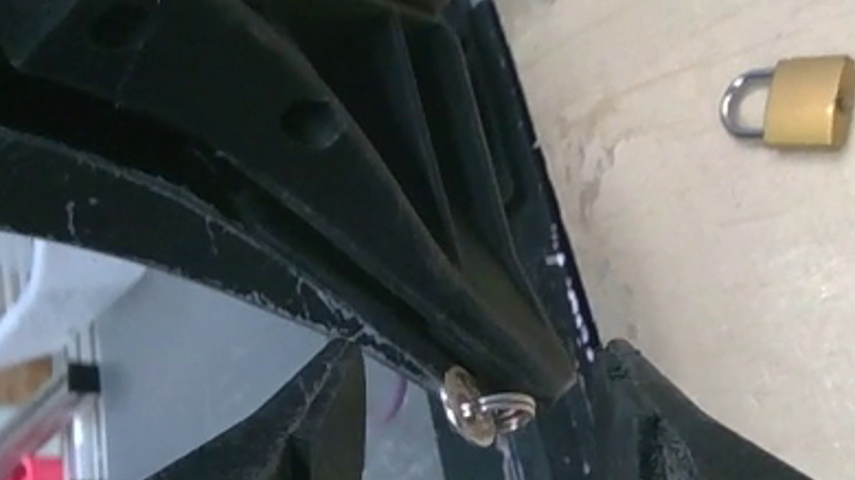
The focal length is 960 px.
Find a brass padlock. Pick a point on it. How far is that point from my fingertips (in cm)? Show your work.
Where the fingertips would meet: at (478, 353), depth ≈ 15.0 cm
Brass padlock: at (810, 86), depth ≈ 37.5 cm
Forward = object depth − fingertip depth = 37.5 − 15.0 = 22.5 cm
Right of the fingertips ≈ 12.8 cm
Down from the fingertips ≈ -8.2 cm
Straight-line distance = √(forward² + right² + down²) = √(22.5² + 12.8² + (-8.2)²) = 27.2 cm
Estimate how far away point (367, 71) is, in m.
0.172
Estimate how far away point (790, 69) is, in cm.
38.3
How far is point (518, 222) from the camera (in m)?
0.495
